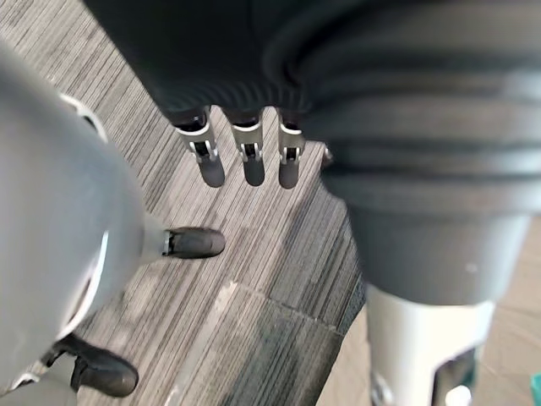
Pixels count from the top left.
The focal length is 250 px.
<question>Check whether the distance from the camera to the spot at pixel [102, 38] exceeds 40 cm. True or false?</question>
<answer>true</answer>
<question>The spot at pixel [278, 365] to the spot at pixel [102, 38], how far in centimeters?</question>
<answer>around 81.3 cm</answer>
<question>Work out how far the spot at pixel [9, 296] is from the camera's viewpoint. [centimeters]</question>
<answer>around 12.2 cm</answer>
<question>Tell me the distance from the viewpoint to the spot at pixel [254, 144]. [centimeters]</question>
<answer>around 16.1 cm</answer>
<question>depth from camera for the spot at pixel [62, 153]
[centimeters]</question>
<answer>around 15.2 cm</answer>
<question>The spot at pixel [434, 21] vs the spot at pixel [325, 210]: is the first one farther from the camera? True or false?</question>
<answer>false</answer>
